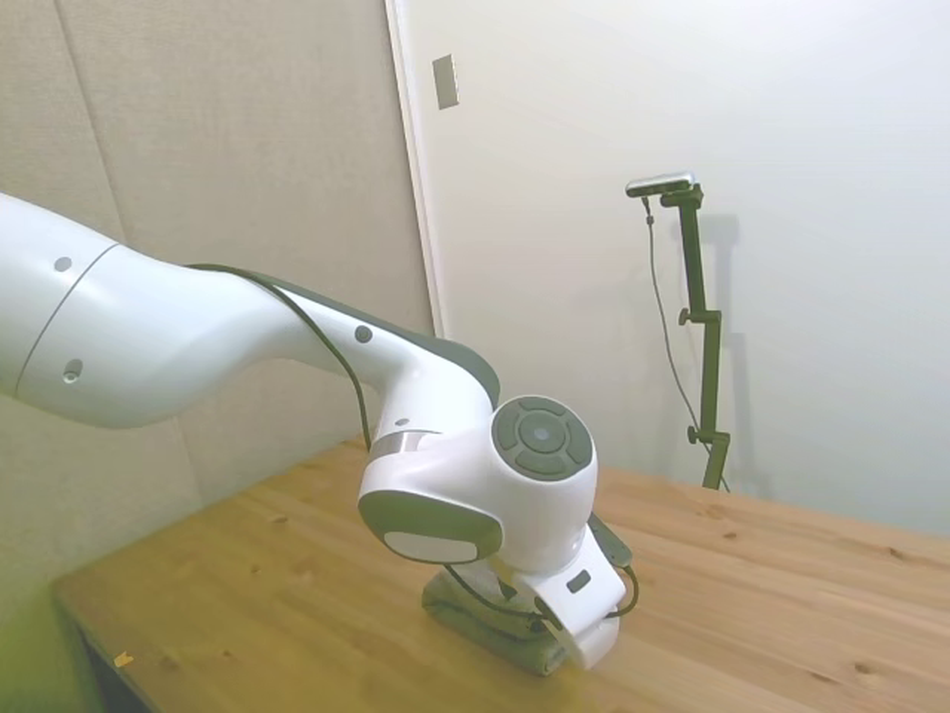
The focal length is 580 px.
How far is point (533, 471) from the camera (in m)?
0.377
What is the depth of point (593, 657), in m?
0.492
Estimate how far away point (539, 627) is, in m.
0.602
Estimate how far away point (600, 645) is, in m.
0.489
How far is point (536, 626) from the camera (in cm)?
60.9
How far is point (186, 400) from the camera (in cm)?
36.1
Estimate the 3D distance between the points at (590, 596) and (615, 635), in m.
0.062
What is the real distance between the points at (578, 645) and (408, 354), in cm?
27.7
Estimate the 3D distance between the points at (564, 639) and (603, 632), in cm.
5.3
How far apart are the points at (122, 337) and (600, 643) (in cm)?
42.6
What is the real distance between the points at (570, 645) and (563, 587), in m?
0.085
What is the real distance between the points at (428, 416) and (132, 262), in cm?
22.0
